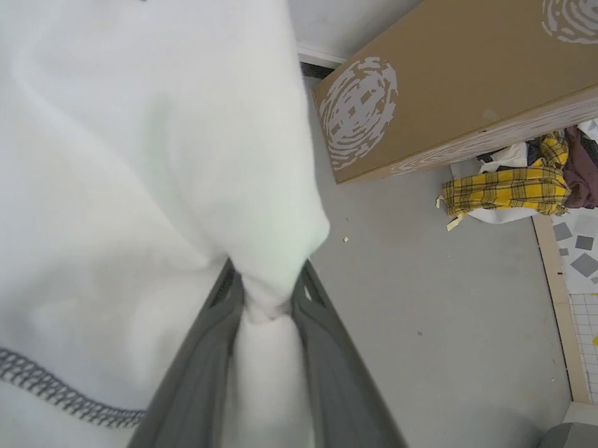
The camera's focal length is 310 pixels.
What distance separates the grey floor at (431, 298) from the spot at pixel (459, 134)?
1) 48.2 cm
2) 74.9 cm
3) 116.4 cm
1
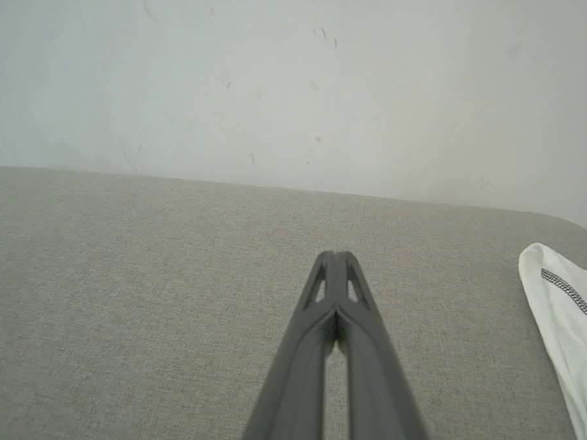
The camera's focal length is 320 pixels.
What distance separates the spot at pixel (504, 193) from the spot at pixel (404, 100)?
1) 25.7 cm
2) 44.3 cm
1
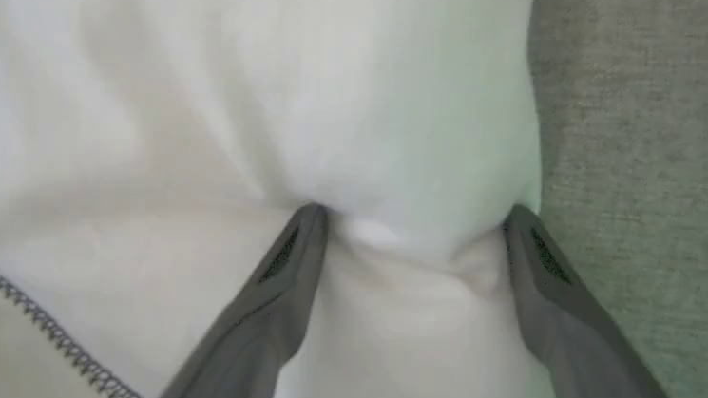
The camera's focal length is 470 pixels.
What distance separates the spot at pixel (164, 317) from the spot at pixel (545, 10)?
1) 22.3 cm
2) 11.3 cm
2
